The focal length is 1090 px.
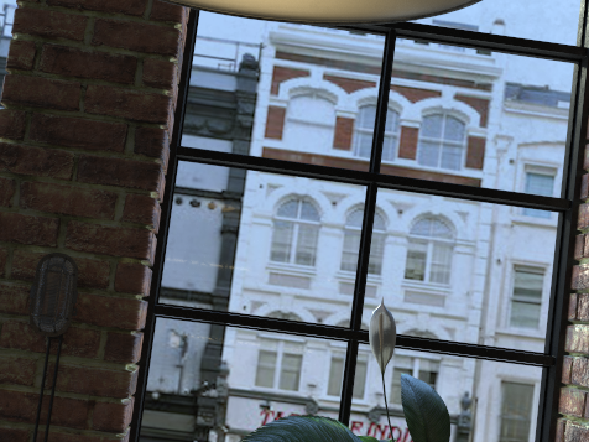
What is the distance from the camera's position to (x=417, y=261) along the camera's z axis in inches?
93.9

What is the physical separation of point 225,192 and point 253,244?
13 centimetres

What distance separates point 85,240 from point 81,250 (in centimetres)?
2

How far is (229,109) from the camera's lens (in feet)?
7.81

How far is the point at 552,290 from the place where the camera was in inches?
94.7

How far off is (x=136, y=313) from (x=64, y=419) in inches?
9.2

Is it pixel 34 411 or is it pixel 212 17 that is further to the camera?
pixel 212 17

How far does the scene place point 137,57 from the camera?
82.4 inches

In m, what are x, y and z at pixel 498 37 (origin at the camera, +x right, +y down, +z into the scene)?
(0.45, -0.40, 2.41)

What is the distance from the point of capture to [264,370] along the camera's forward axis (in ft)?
7.66

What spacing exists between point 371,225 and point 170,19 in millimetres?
627

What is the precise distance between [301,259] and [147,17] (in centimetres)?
62

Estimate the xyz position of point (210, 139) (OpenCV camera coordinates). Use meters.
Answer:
(-0.18, -0.18, 2.37)

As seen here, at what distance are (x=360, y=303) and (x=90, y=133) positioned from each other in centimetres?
69

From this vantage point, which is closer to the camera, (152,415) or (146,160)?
(146,160)

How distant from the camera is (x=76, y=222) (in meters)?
2.04

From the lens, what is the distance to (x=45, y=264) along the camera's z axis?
1980mm

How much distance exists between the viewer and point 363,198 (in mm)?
2388

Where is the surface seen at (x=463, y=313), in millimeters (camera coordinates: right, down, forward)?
(367, 202, 2383)

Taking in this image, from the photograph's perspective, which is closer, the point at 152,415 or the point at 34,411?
the point at 34,411

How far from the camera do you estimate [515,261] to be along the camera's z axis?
2403 millimetres
